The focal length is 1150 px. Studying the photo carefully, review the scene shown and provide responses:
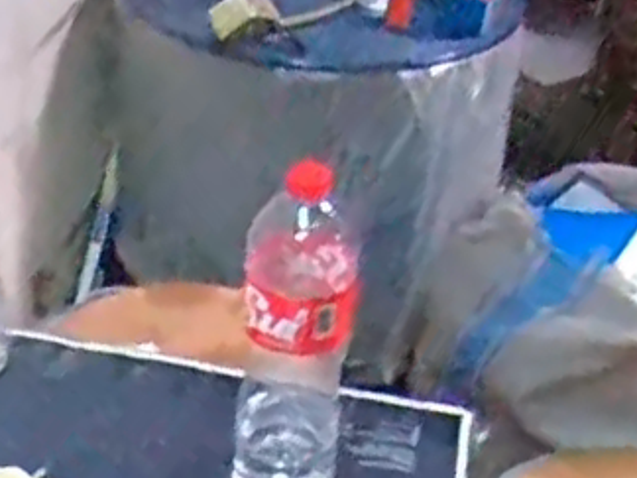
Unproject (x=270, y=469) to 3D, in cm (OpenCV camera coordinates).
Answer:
(-4.2, 20.2, 100.3)

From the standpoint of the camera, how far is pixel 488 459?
1.685 m

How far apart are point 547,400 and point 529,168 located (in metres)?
0.385

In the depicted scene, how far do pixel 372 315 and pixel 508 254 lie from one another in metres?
0.220

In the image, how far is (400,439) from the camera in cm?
109.5

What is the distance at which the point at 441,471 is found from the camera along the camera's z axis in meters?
1.090

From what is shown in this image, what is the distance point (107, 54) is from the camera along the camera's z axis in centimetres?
182.3

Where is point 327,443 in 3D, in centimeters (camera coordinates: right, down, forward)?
(0.8, 18.6, 104.6)

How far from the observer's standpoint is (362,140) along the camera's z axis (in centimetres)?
169.2

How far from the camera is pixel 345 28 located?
163.0 centimetres

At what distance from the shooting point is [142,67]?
181.4 centimetres

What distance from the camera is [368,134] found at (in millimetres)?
1684

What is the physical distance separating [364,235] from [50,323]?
1.603 feet

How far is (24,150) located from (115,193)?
0.559 ft

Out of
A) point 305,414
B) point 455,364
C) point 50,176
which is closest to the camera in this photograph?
point 305,414

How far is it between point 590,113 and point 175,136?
25.47 inches

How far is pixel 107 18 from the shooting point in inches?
70.69

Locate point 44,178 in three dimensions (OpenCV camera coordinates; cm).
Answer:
(-44.1, -9.8, 183.5)

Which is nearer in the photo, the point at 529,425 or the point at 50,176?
the point at 529,425

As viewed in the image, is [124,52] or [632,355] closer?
[632,355]

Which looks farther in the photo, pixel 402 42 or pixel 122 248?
pixel 122 248

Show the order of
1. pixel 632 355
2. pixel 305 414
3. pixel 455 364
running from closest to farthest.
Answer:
pixel 305 414 → pixel 632 355 → pixel 455 364

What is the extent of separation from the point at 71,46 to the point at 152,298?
1.392ft
